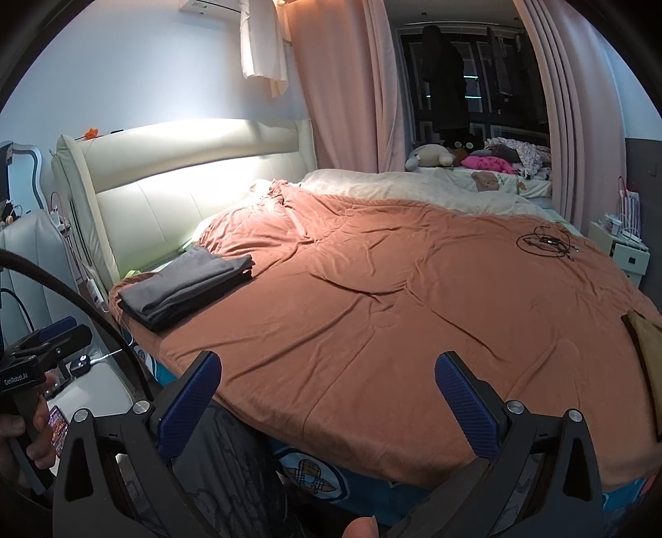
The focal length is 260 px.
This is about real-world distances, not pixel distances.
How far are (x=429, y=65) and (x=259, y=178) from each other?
1633 millimetres

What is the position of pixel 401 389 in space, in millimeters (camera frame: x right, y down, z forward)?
(130, 198, 406)

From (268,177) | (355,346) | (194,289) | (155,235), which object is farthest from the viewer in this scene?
(268,177)

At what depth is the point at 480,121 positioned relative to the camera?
5.700 ft

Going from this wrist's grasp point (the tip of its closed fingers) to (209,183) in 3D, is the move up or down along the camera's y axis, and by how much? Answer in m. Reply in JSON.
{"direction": "up", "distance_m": 0.560}

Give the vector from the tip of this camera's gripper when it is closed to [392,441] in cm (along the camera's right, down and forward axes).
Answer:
(9.8, 21.3, 19.2)

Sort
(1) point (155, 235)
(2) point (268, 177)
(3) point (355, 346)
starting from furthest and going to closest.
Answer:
1. (2) point (268, 177)
2. (1) point (155, 235)
3. (3) point (355, 346)

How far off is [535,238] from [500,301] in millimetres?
536

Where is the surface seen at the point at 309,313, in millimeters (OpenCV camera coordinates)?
(-43, 97, 647)

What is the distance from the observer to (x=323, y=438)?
35.1 centimetres

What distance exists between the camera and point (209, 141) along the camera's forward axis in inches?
51.00

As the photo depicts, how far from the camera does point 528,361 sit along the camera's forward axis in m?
0.376

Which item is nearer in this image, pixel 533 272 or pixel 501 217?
pixel 533 272

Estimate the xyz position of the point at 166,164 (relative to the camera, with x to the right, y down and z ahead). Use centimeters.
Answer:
(-84.0, -58.0, 108.3)

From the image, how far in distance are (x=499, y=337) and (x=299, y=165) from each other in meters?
1.803

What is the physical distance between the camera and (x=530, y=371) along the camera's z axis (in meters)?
0.354

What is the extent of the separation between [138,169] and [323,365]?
4.083 feet

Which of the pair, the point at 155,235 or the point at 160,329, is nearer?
the point at 160,329

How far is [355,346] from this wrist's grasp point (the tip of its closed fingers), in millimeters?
414

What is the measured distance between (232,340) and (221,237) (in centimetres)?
65.9

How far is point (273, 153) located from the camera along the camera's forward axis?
5.841 feet

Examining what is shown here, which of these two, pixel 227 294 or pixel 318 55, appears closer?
pixel 227 294

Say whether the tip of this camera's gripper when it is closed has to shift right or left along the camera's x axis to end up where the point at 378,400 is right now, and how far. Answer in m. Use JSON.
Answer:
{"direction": "right", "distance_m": 0.086}

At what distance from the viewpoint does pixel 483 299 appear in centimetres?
57.7

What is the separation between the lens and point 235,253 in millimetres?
1058

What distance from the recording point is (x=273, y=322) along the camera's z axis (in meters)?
0.634

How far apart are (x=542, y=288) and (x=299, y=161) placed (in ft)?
5.846
